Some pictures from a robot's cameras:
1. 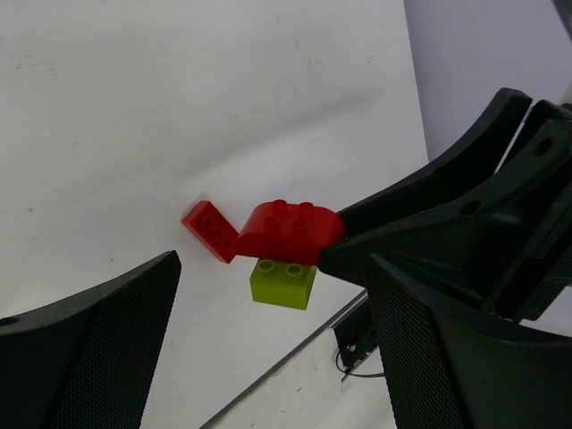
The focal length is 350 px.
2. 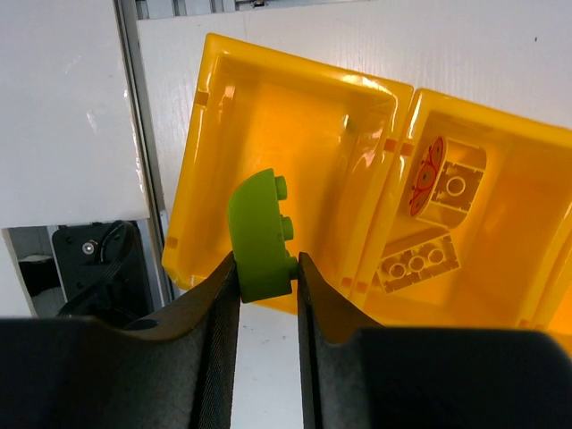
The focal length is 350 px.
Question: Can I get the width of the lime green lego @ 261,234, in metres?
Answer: ~0.023m

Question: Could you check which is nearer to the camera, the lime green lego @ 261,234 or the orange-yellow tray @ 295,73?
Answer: the lime green lego

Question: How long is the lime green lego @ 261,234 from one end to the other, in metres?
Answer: ~0.047m

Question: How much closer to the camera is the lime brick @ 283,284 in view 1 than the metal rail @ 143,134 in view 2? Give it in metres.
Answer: 0.096m

